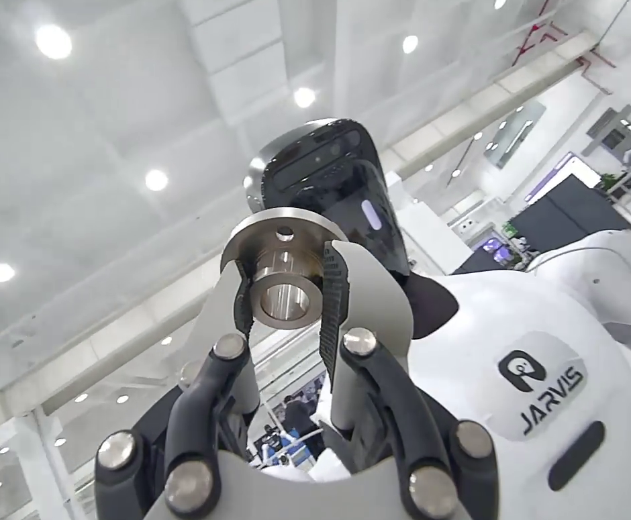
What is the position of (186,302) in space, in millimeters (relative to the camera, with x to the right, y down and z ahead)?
(-1671, 575, 4097)

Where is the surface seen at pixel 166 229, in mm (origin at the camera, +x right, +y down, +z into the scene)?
(-1773, -336, 3782)

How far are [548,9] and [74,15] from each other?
19.719ft

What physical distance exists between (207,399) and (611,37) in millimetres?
7086

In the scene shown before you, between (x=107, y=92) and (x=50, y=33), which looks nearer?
(x=50, y=33)

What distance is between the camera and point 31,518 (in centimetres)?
401.0

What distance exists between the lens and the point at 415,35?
3.70 m

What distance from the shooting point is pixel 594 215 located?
10.109ft

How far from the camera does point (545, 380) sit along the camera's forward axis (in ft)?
0.78

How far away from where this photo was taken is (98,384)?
13.972ft

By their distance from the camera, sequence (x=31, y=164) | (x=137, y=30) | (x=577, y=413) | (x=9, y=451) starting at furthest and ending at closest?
(x=9, y=451), (x=31, y=164), (x=137, y=30), (x=577, y=413)

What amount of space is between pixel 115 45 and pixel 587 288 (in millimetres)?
3077

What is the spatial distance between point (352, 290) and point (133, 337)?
4.61 metres

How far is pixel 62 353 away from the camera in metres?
4.00

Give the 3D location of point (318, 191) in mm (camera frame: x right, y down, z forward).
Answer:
(0, -69, 342)

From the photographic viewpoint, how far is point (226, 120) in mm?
3237

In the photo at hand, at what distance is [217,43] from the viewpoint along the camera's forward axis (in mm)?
2675

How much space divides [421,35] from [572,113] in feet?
11.56

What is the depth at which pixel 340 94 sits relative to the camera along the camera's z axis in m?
3.76

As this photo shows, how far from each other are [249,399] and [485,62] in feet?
19.97

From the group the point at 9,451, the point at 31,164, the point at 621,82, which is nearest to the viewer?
the point at 31,164

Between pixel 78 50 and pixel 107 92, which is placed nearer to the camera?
pixel 78 50

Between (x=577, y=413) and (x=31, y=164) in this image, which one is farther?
(x=31, y=164)
